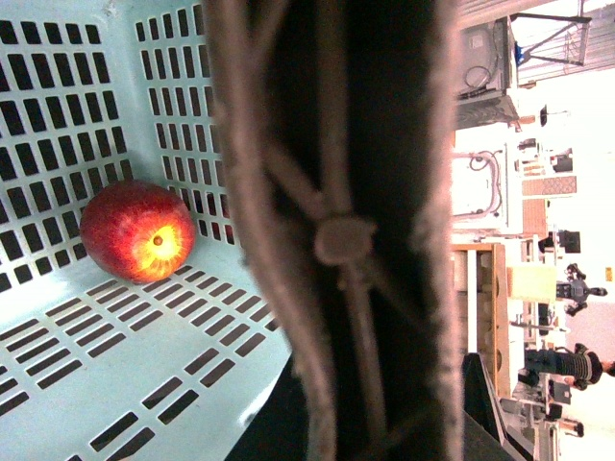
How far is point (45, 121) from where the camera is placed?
263mm

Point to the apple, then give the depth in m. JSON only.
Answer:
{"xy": [136, 230], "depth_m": 0.272}

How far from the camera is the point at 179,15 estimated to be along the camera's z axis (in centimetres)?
26.1

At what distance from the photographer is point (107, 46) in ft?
0.920

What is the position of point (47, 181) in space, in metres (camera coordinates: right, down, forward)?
(-0.186, -0.038, 0.272)

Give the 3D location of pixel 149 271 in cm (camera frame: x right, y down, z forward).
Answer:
(-11.9, 2.8, 28.8)

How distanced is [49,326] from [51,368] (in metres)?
0.043

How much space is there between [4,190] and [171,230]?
109mm

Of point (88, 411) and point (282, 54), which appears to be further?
point (88, 411)

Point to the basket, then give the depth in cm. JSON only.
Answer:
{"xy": [125, 365], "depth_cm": 24.1}

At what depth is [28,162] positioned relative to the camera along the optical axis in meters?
0.260

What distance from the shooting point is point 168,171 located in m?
0.324

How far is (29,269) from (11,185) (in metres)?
0.061

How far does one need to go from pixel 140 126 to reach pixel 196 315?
0.521 feet

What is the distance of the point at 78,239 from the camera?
0.297 meters

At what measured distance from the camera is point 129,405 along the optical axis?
21.5 centimetres

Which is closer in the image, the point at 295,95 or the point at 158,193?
the point at 295,95

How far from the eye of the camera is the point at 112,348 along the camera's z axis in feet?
0.833

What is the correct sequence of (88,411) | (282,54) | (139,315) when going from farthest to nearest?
(139,315)
(88,411)
(282,54)

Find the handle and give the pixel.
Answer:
[337,240]
